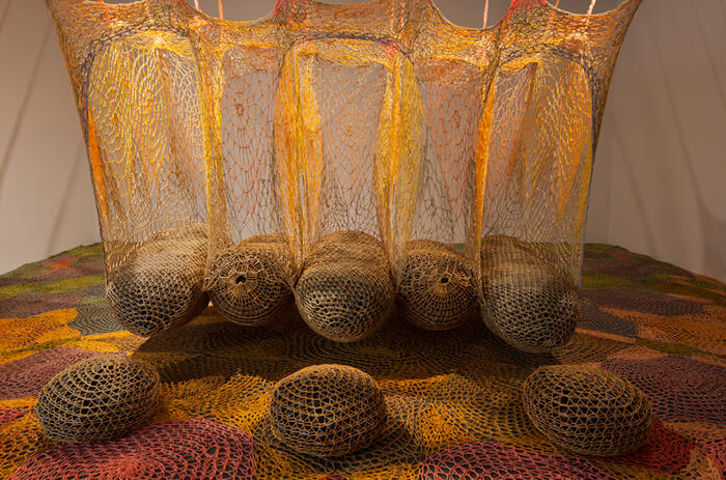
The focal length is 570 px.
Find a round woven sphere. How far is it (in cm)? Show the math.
Position in the image: (587, 410)
Edges: (524, 389), (649, 430)
Size in the image = √((649 - 524)² + (430 - 389)²) = 132 px
Physical size ≈ 48.0 cm
Depth = focal length · physical size / size in the image = 570 · 48.0 / 132 = 207.3 cm
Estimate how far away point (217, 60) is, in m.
2.675
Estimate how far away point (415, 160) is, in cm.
263.6
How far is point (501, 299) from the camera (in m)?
2.609
